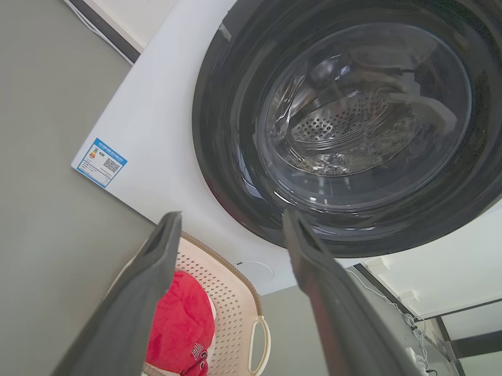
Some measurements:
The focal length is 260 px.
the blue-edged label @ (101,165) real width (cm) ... 8.3
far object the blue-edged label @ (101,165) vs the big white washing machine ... blue-edged label
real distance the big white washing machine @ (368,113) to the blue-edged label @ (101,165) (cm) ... 58.9
